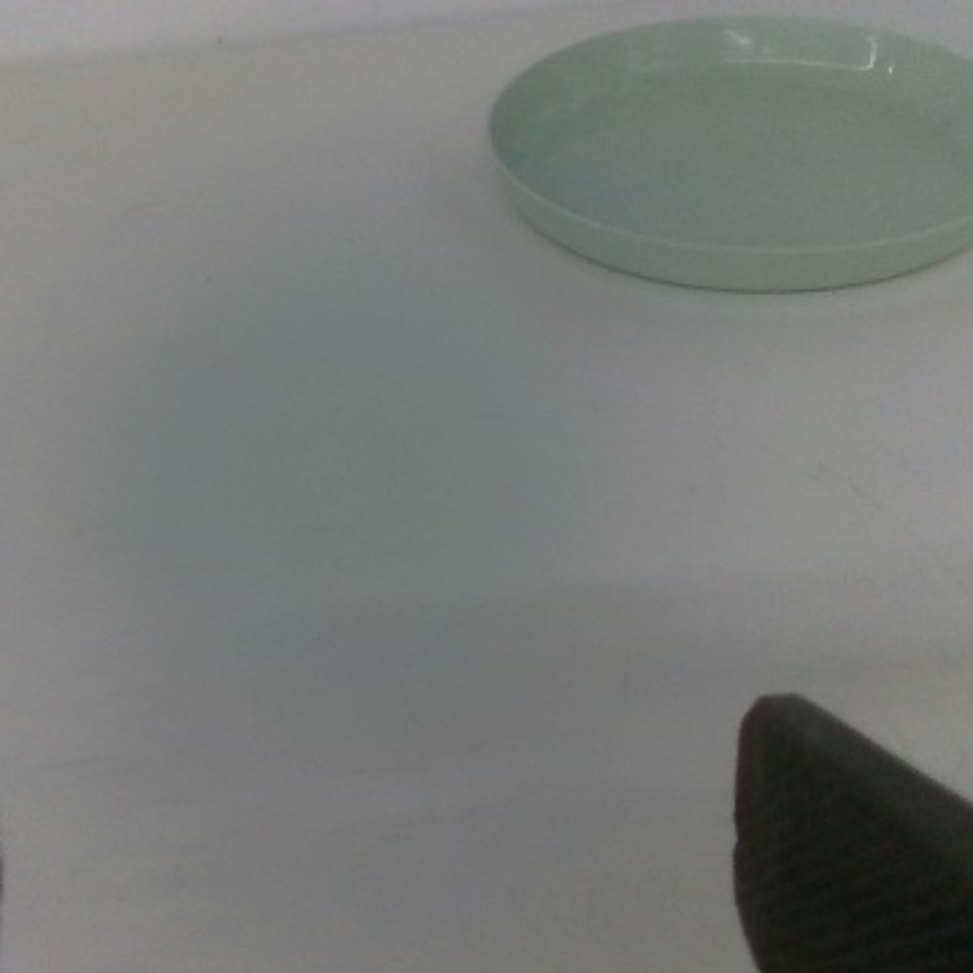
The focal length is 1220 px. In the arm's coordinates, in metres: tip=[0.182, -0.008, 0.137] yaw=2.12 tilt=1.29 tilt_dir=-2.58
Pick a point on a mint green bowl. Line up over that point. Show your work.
Mint green bowl: at (747, 152)
Where the gripper would land: below the image
Error right in the image ≈ 0.146 m
Error up in the image ≈ 0.352 m
Image right, in the arm's axes = (cos(yaw), sin(yaw)) = (cos(2.12), sin(2.12)) = (-0.522, 0.853)
Image up, in the arm's axes = (-sin(yaw), cos(yaw)) = (-0.853, -0.522)
Move = error right × image right + error up × image up = 0.146 × (-0.522, 0.853) + 0.352 × (-0.853, -0.522) = (-0.376, -0.059) m
Target = tip + move = (0.182, -0.008) + (-0.376, -0.059) = (-0.194, -0.067) m
Distance to move = √((-0.376)² + (-0.059)²) = 0.381 m
Lined up to begin with (within 0.02 m)? 0.381 ≥ 0.02, so no
